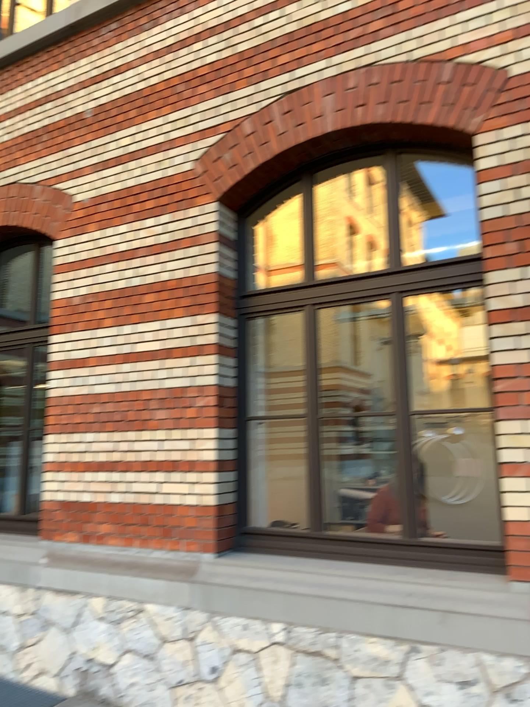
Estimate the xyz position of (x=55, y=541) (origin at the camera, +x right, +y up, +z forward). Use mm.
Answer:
(-1539, -1441, 4316)

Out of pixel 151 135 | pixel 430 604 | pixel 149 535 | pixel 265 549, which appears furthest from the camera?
pixel 151 135

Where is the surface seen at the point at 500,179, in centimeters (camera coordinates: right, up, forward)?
(128, 90, 317)

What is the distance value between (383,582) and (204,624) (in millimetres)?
1163

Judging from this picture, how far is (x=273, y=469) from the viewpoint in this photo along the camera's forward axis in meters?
4.31

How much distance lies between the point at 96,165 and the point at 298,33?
187 cm

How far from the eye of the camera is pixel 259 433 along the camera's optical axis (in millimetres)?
4371

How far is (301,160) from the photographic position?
395cm

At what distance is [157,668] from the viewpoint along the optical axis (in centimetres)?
362

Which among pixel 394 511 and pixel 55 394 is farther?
pixel 55 394

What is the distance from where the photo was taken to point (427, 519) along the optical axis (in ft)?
12.7

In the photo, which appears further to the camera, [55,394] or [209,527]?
[55,394]

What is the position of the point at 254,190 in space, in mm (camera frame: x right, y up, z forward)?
(-70, 1096, 4129)

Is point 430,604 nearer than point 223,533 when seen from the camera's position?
Yes

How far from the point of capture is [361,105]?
11.9 feet

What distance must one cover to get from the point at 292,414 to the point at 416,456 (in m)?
0.93

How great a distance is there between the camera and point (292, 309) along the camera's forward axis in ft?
13.2

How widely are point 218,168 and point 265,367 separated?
149 centimetres

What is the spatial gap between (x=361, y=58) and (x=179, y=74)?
150 cm

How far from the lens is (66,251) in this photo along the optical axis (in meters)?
4.72

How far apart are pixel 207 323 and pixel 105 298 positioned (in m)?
0.97

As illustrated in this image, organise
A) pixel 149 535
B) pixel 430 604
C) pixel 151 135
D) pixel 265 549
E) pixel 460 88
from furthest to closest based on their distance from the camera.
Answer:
pixel 151 135 → pixel 149 535 → pixel 265 549 → pixel 460 88 → pixel 430 604

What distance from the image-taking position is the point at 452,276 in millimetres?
3443
